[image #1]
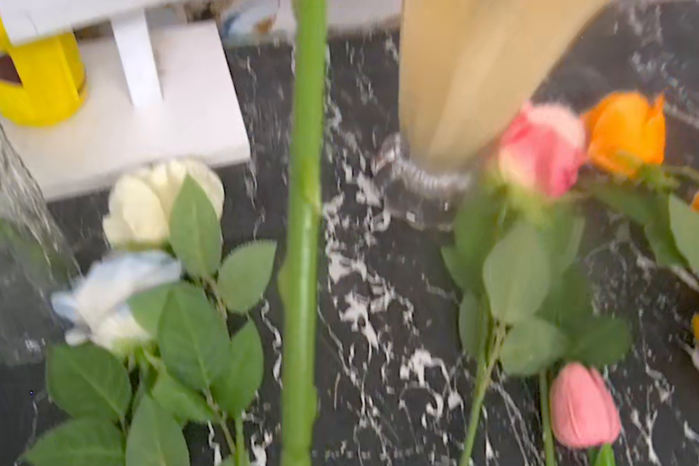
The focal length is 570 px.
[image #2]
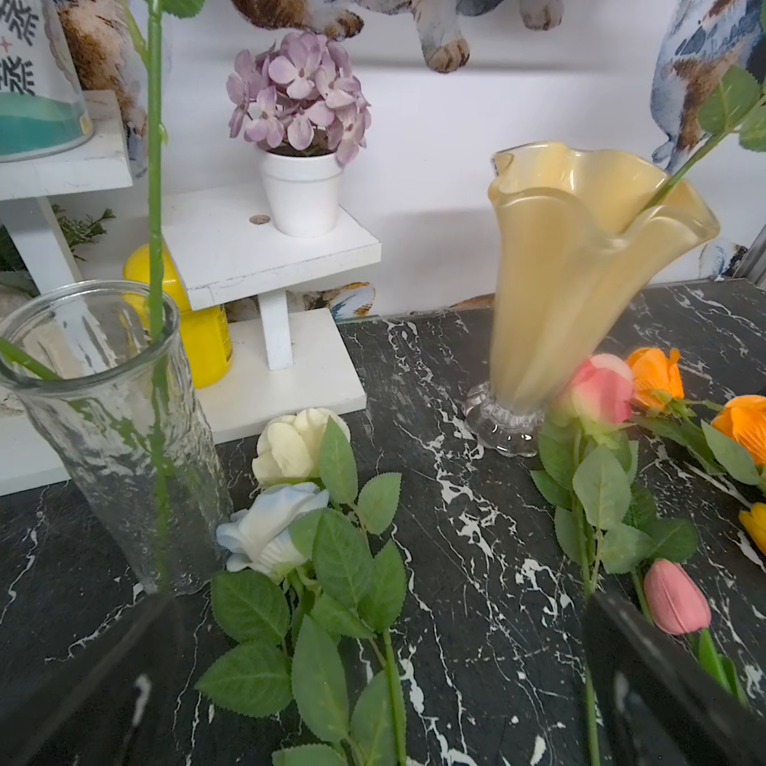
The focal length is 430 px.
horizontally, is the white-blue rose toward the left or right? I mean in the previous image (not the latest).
left
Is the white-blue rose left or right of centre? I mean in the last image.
left
